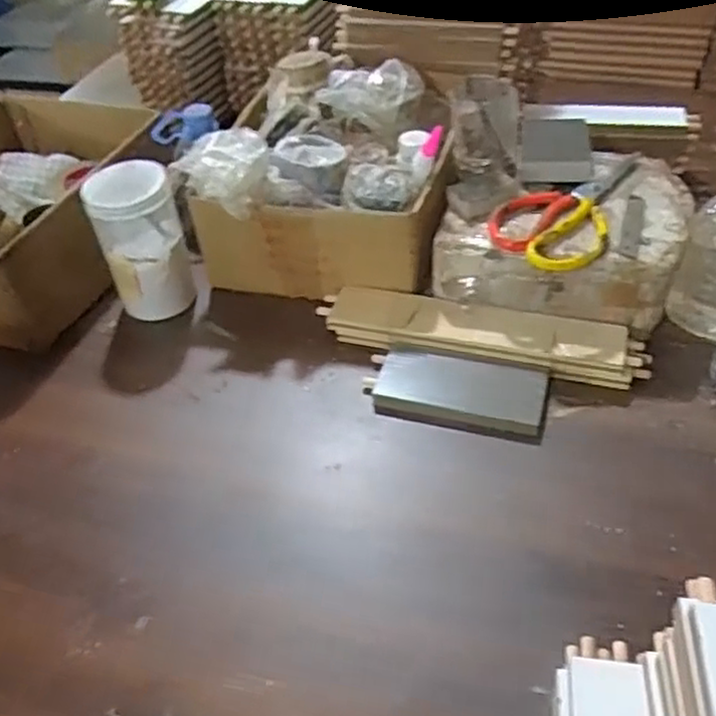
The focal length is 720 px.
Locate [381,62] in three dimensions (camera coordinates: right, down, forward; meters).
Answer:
(0.028, -0.345, 0.847)

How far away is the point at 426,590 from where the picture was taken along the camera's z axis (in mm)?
559

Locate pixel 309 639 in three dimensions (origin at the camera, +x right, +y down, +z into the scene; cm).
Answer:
(-3.6, 20.8, 53.5)

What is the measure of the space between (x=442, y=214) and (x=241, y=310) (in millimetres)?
239

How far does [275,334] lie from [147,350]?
132 millimetres

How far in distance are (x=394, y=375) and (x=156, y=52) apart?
1.934 feet

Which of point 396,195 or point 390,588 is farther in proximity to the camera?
point 396,195

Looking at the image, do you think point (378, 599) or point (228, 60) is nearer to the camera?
point (378, 599)

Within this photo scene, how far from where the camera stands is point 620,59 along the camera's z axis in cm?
172.3

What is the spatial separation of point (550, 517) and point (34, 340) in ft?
1.765

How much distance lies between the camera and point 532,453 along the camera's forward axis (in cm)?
63.2

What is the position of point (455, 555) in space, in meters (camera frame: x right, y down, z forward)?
(0.077, 0.158, 0.578)

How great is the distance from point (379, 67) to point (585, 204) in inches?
12.10

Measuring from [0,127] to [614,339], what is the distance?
0.787m

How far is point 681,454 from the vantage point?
0.620 meters

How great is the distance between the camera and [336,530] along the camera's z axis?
1.947ft

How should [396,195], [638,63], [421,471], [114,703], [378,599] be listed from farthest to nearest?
1. [638,63]
2. [396,195]
3. [421,471]
4. [378,599]
5. [114,703]

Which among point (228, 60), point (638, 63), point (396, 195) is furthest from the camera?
point (638, 63)

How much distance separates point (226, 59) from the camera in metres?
1.003

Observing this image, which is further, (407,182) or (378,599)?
(407,182)

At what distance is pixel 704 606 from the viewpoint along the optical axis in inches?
15.27

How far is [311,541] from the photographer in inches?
23.06

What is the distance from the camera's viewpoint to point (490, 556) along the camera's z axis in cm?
57.5
